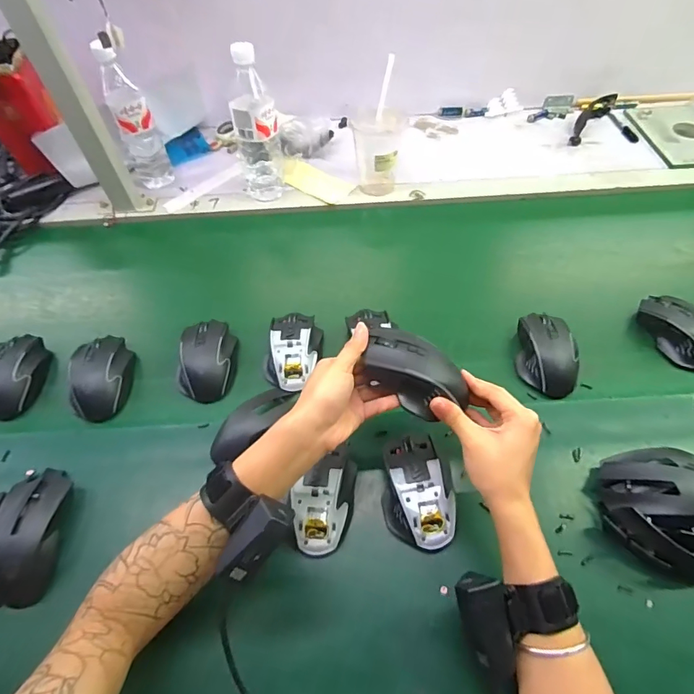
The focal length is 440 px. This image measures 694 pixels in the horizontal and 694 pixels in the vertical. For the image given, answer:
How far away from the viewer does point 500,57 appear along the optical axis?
0.852 m

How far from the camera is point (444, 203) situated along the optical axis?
77.6cm

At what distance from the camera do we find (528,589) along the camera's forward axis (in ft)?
1.156

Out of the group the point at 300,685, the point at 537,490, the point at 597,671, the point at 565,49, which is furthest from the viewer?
the point at 565,49

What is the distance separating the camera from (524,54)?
849 millimetres

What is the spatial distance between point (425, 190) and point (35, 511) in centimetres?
71.6

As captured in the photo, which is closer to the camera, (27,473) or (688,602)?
(688,602)

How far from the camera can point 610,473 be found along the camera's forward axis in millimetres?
447

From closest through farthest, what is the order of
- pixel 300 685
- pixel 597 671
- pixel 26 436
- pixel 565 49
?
pixel 597 671 < pixel 300 685 < pixel 26 436 < pixel 565 49

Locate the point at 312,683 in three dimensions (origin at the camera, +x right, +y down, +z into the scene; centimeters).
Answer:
(-3.1, 29.5, 38.4)

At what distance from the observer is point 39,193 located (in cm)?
78.3

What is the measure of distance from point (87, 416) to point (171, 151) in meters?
0.590

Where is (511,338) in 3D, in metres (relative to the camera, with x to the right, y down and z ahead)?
(0.225, -0.012, 0.599)

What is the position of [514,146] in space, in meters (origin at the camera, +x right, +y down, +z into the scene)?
(0.327, -0.391, 0.855)

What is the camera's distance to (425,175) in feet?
2.636

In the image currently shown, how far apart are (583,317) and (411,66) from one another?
61.1cm

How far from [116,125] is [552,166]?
0.761m

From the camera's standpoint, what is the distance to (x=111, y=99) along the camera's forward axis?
2.286 ft

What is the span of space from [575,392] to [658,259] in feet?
0.963

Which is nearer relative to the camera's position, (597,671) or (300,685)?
(597,671)

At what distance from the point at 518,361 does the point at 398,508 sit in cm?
25.4

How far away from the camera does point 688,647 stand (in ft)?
1.280
